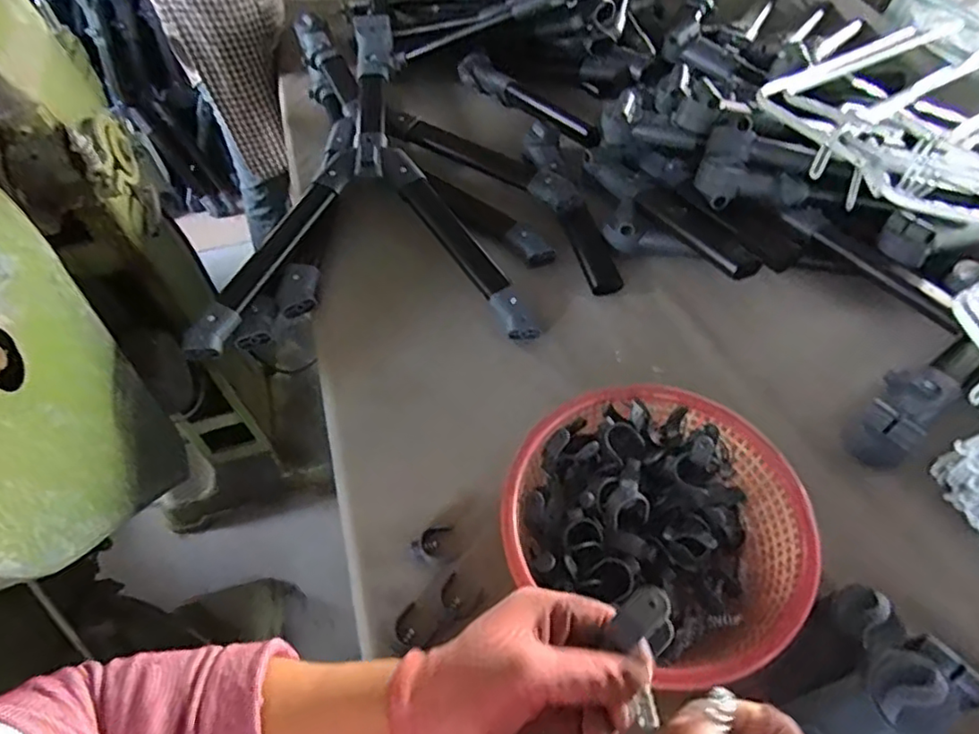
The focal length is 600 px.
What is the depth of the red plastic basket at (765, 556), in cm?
63.9
